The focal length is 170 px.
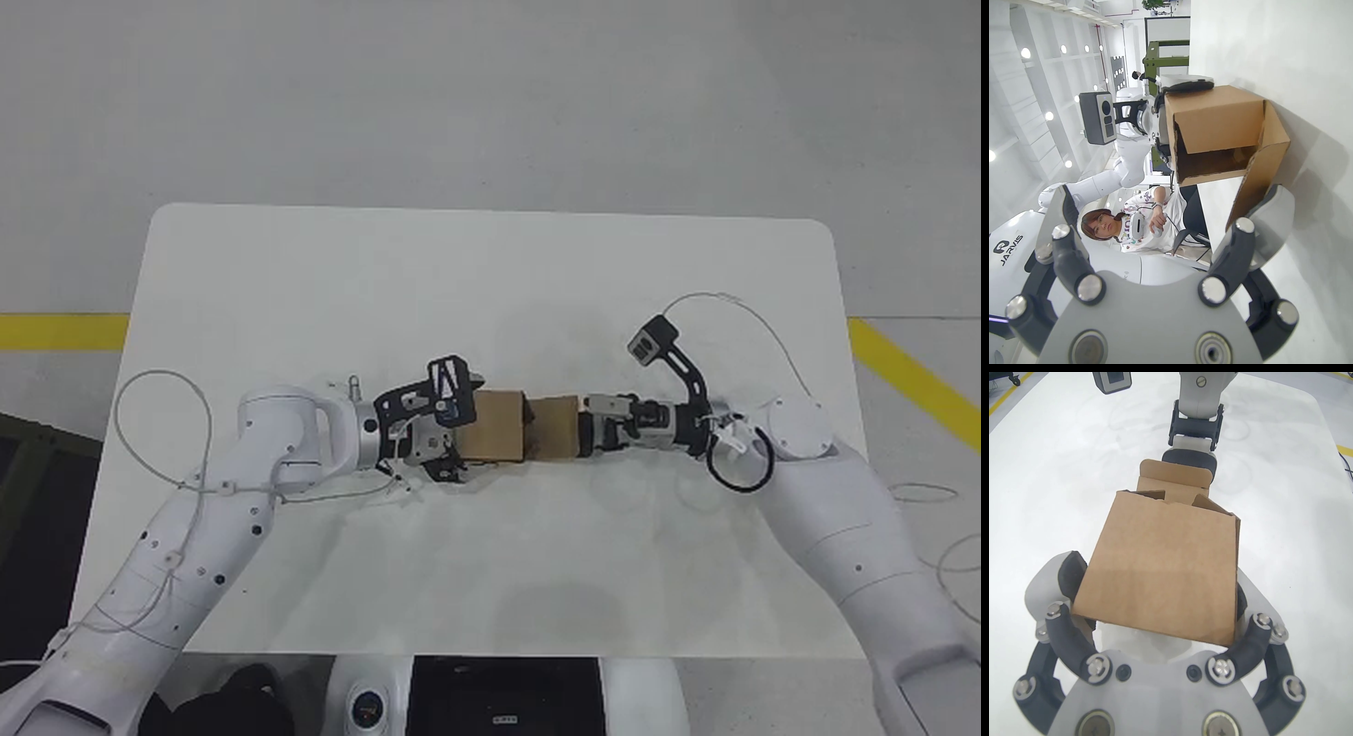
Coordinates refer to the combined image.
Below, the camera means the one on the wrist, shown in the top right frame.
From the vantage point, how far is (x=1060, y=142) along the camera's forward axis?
5177 millimetres

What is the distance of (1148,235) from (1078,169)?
18.965 feet

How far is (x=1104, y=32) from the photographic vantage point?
5.900 metres

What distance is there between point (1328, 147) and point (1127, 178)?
0.591m

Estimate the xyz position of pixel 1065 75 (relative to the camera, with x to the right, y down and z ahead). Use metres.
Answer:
(-3.545, -3.580, 4.902)

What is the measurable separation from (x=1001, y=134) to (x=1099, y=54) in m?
5.239

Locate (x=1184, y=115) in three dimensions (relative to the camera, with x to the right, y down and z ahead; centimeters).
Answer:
(1.0, -5.2, 12.5)

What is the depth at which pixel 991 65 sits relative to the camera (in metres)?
2.901

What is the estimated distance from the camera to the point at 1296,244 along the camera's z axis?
0.115m

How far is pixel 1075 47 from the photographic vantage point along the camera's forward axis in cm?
508.3

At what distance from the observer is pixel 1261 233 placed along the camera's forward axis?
79 millimetres

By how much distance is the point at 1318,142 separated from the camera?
0.306 ft

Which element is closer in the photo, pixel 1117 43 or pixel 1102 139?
pixel 1102 139

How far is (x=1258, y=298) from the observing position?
0.256ft

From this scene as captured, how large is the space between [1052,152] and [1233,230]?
6.078m

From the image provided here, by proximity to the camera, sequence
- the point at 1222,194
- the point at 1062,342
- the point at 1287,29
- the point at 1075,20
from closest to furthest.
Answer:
the point at 1062,342 < the point at 1287,29 < the point at 1222,194 < the point at 1075,20

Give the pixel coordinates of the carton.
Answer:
(1219, 117)

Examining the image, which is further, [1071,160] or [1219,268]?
[1071,160]
